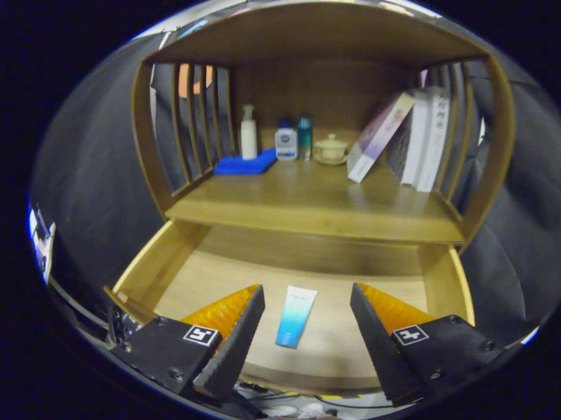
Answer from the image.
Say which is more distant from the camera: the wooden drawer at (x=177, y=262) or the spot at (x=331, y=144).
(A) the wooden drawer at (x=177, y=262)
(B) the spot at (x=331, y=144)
B
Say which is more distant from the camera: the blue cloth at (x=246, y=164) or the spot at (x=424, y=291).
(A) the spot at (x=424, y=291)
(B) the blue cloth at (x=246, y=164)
B
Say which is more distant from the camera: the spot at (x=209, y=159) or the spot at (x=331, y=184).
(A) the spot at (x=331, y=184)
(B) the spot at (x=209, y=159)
B
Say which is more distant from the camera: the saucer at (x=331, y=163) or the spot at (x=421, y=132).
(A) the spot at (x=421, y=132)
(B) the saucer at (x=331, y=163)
B
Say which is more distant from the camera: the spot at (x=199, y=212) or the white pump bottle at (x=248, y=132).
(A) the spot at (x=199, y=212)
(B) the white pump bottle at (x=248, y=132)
B
